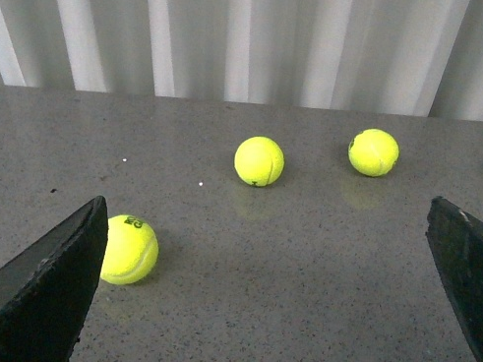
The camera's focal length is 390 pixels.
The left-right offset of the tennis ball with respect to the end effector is 4.0 in left.
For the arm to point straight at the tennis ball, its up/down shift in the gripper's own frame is 8.3 in down.
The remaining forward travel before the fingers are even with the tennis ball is 7.3 in.
